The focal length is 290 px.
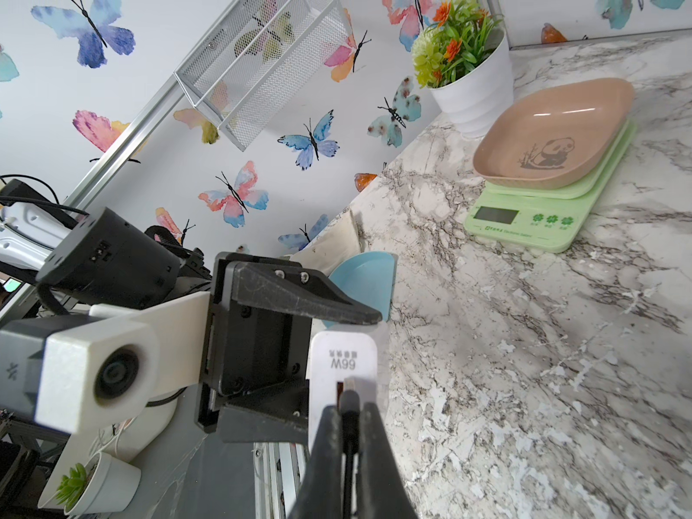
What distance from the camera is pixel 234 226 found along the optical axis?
27.90 inches

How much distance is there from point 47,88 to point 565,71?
2.920ft

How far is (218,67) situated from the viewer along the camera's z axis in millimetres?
531

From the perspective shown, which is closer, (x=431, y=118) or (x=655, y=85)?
(x=655, y=85)

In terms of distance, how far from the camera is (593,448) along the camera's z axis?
22.8cm

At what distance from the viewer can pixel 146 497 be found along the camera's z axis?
21.39 inches

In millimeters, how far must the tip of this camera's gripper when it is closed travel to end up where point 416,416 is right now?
266

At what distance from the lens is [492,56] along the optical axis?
1.380ft

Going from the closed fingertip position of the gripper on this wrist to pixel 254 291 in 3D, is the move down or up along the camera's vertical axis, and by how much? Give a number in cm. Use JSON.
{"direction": "up", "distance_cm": 3.5}

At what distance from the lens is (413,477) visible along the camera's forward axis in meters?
0.293

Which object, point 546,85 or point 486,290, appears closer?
point 486,290

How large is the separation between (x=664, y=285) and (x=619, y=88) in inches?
7.89

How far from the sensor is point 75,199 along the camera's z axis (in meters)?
0.536

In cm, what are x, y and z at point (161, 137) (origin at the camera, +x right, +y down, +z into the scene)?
(-37.3, -23.0, 57.9)

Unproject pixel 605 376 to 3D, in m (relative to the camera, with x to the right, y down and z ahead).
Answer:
(0.216, 0.091, 0.246)

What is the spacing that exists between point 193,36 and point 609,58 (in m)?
0.688

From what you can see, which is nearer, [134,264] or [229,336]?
[229,336]

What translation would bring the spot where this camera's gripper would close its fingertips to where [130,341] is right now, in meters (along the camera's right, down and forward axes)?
(-0.076, -0.023, 0.006)

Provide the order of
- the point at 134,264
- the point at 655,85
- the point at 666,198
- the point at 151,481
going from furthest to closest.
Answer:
the point at 151,481, the point at 655,85, the point at 666,198, the point at 134,264

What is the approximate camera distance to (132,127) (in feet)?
1.683

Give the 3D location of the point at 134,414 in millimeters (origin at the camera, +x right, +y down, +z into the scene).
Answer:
(-79, 54, 107)

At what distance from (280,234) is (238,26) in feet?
1.331

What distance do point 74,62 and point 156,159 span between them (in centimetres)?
18.1

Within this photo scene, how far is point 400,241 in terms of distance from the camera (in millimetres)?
502

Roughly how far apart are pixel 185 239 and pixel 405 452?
2.067 ft

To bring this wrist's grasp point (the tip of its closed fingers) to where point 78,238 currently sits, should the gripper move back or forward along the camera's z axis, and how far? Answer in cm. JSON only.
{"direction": "forward", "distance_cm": 6.4}

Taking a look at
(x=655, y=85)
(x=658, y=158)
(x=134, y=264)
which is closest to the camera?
(x=134, y=264)
